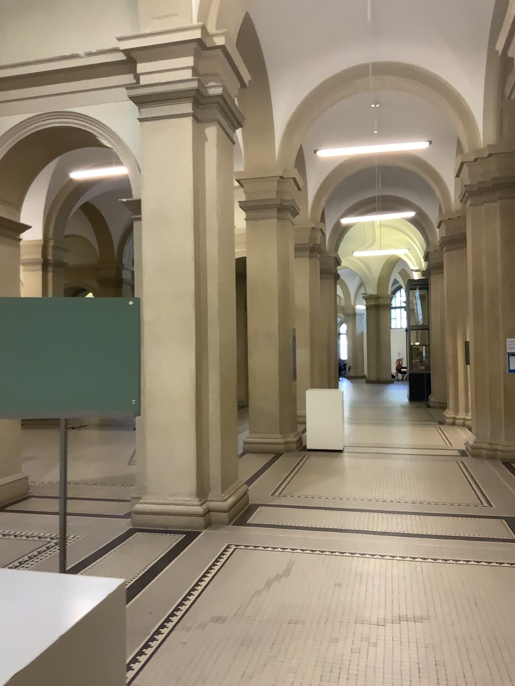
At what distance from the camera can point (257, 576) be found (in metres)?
4.11

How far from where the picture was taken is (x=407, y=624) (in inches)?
133

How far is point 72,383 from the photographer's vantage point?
6.32 feet

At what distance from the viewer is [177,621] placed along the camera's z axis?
11.3 ft

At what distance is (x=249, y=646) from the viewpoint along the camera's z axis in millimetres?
3152

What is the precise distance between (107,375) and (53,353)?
191 mm

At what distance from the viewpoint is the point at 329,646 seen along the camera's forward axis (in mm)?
3145

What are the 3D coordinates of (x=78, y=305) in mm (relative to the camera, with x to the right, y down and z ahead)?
(-600, -101, 1929)

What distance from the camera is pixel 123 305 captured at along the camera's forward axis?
195 centimetres

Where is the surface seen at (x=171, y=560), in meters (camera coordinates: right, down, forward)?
(-0.65, 1.72, 4.38)

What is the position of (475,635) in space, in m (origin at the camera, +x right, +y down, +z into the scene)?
(1.24, 1.70, 3.26)

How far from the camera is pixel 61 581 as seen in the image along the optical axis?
59.9 inches

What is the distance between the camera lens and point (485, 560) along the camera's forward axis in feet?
14.3

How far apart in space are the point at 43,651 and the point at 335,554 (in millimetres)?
3615
